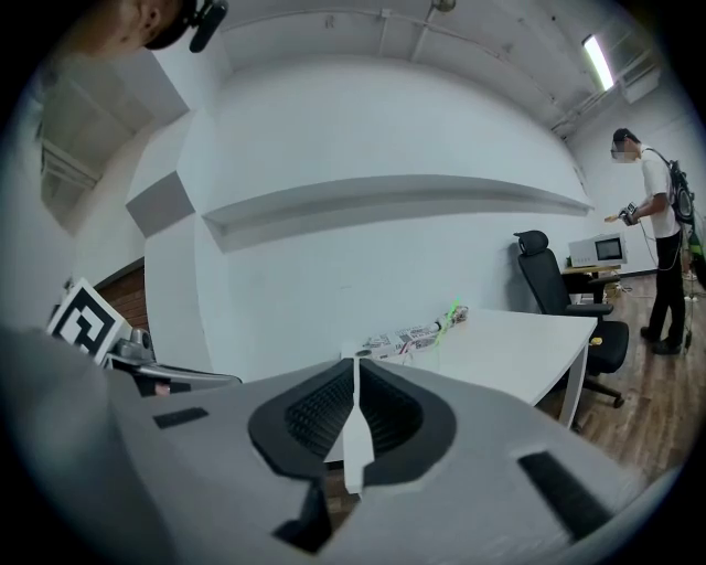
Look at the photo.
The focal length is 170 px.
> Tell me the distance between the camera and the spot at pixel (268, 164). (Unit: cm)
62.9
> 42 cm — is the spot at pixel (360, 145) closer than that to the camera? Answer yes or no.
No.
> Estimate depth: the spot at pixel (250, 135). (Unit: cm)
64.1
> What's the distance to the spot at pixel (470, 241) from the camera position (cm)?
87.7
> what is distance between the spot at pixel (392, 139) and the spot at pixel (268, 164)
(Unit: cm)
62.6
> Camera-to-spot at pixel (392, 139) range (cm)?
71.0
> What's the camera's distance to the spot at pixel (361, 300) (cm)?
77.0
